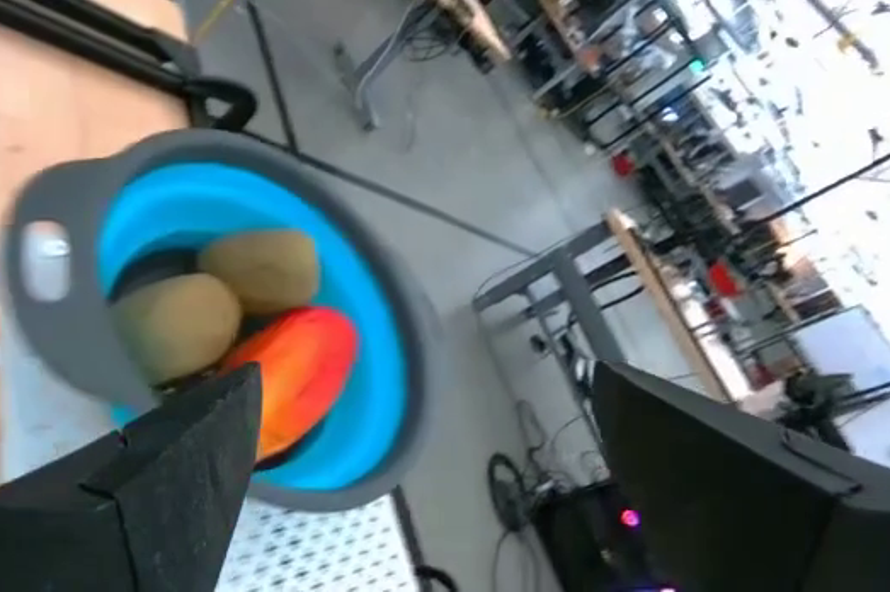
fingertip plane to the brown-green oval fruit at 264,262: 196 mm
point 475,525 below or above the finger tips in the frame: below
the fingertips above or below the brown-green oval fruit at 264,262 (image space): below
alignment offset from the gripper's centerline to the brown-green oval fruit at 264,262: left 71 mm, down 38 mm
